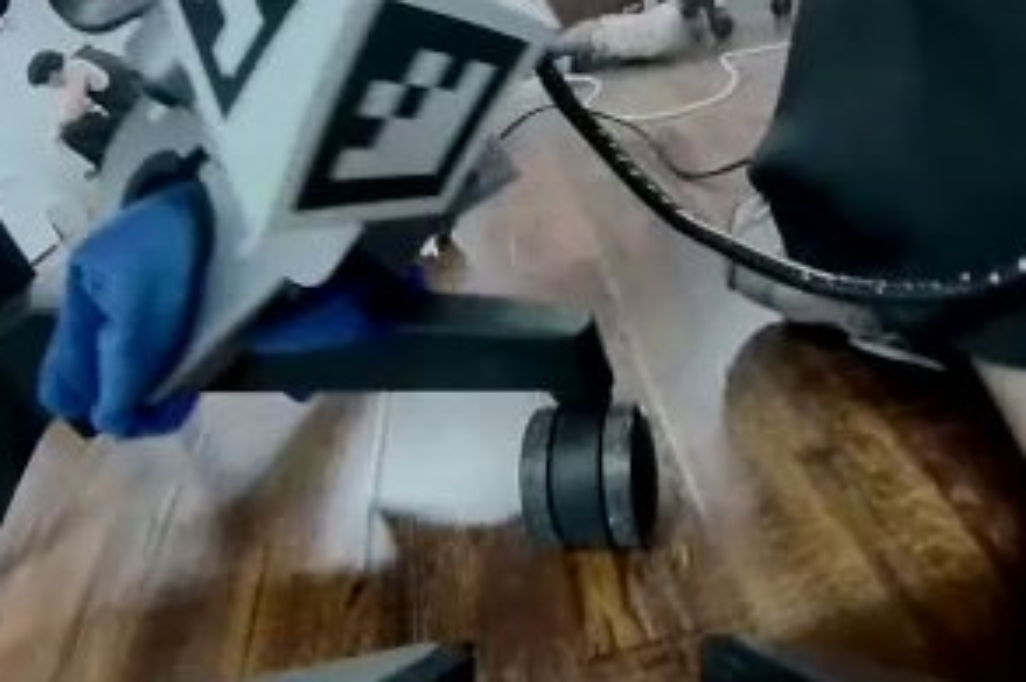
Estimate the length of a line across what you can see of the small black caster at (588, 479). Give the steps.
True size ≈ 5.3 cm
Edges: (588, 410), (588, 547)
Apparent size = 547 - 410 = 137 px
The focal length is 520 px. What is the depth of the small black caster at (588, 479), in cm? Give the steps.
Distance = focal length * true size / apparent size = 520 * 5.3 / 137 = 20.1 cm
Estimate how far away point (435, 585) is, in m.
0.227
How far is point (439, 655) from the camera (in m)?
0.082
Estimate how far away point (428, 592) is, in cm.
22.5
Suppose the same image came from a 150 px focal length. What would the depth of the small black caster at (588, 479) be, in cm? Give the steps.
Distance = focal length * true size / apparent size = 150 * 5.3 / 137 = 5.8 cm
